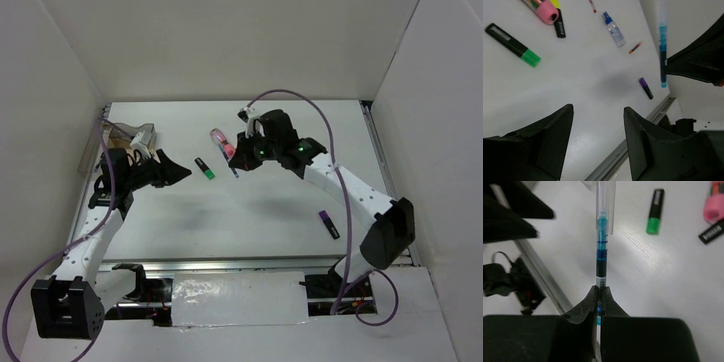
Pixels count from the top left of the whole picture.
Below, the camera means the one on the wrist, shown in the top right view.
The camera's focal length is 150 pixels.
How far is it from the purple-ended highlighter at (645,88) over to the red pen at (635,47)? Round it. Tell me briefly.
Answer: 18 centimetres
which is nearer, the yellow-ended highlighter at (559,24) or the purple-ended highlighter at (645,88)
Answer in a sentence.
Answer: I'd say the yellow-ended highlighter.
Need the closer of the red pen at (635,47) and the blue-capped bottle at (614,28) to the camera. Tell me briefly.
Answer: Should be the blue-capped bottle.
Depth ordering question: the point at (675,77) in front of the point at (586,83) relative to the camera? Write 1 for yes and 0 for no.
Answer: 0
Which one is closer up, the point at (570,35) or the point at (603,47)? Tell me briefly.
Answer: the point at (570,35)
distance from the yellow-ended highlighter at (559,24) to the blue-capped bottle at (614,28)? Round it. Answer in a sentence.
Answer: I get 22 centimetres.
